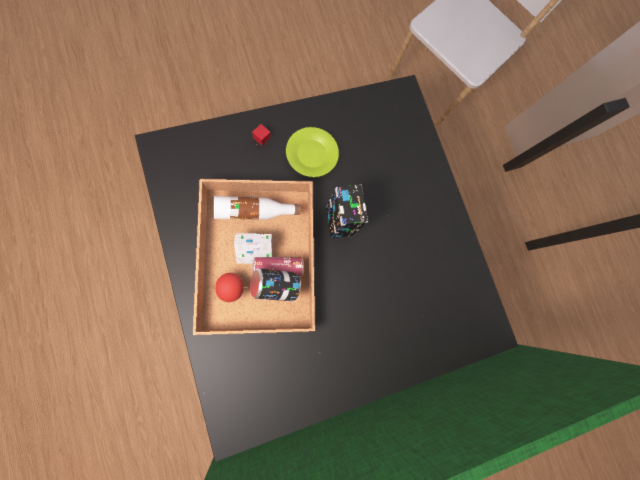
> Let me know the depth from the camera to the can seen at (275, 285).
Around 815 mm.
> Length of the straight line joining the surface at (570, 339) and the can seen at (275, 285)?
Roughly 1874 mm in a straight line.
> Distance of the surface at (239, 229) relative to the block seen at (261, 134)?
It comes to 283 mm.
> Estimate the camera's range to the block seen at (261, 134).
Maybe 989 mm.
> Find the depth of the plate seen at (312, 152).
It's about 1032 mm away.
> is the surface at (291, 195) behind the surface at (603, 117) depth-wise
no
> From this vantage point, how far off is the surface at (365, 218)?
I'd say 825 mm.
